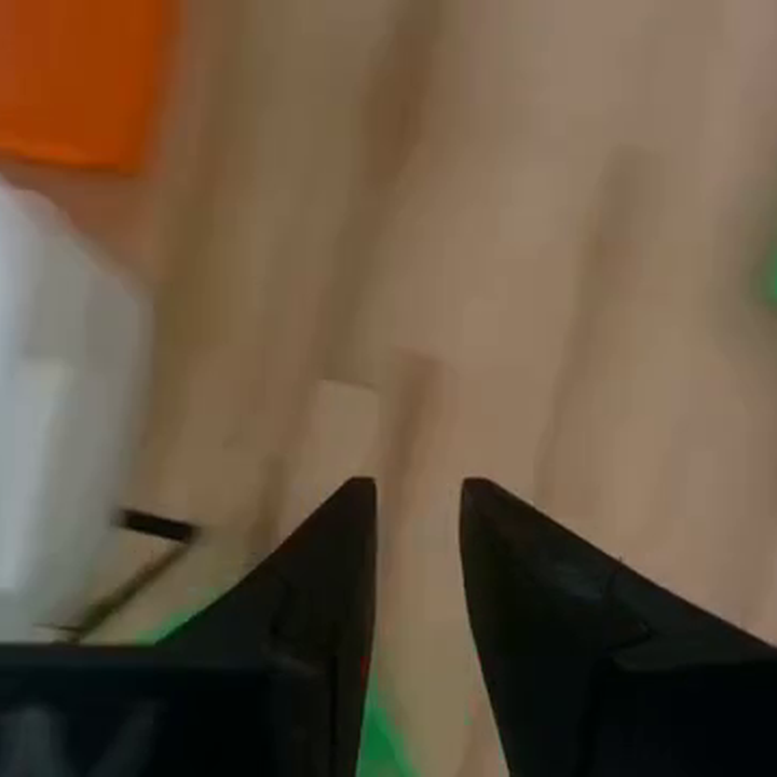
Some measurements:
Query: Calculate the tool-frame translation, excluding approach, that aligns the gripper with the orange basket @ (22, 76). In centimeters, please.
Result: Left: 20.5 centimeters, up: 9.1 centimeters.
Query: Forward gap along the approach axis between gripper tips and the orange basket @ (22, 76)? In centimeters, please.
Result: 33.1 centimeters.
